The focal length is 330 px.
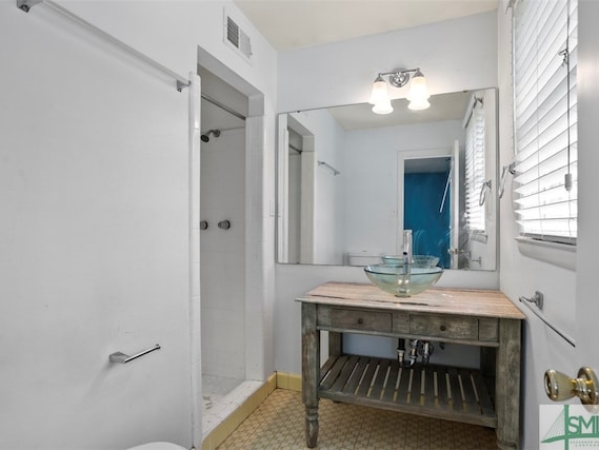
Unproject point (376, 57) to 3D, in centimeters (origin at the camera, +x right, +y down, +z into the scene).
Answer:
(48, -105, 208)

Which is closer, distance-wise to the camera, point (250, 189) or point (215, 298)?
point (250, 189)

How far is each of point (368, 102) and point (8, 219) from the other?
1.86 metres

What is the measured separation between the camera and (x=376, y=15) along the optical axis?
6.21 ft

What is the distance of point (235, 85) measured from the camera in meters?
2.03

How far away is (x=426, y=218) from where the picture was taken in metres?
2.00

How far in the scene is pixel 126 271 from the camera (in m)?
1.19

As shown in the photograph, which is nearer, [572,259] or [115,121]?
[572,259]

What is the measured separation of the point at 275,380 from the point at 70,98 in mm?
2007

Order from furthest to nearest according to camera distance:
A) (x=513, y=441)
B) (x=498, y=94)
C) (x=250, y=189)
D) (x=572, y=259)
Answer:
1. (x=250, y=189)
2. (x=498, y=94)
3. (x=513, y=441)
4. (x=572, y=259)

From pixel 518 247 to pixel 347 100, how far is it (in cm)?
133

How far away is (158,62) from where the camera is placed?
1.31m

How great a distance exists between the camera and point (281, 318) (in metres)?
2.32

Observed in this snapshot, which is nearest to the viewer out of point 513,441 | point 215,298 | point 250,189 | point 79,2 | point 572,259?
point 572,259

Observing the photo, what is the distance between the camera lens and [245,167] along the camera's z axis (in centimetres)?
228

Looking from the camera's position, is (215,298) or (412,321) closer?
(412,321)

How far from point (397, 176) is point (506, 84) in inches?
29.0

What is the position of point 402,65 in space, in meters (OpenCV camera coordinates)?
(0.63, -0.97, 2.03)

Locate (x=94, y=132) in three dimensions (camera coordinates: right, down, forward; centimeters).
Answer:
(-65, -29, 108)

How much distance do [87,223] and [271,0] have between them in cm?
149

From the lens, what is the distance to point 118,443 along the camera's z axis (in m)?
1.14

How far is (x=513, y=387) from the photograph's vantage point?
4.40 feet

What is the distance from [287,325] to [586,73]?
6.85 feet
